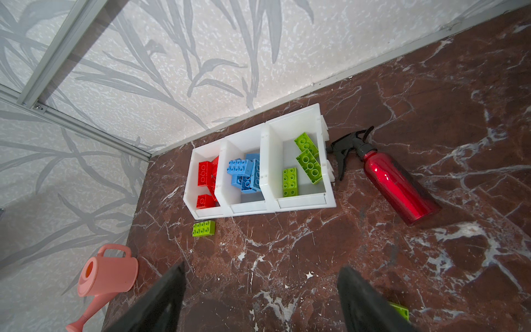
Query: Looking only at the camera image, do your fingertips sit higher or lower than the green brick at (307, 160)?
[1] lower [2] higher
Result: 1
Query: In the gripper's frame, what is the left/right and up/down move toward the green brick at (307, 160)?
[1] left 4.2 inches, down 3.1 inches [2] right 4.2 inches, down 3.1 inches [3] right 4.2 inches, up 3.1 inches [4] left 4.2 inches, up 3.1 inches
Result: 2
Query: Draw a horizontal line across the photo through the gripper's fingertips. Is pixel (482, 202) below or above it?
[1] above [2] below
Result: 1
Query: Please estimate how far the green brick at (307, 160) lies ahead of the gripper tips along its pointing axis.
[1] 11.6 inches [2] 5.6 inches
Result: 1
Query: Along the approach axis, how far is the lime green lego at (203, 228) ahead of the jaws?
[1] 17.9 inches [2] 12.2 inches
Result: 2
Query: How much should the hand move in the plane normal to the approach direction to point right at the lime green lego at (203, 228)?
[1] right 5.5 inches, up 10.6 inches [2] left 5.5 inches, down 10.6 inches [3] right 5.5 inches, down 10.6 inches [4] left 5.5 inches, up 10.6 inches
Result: 2
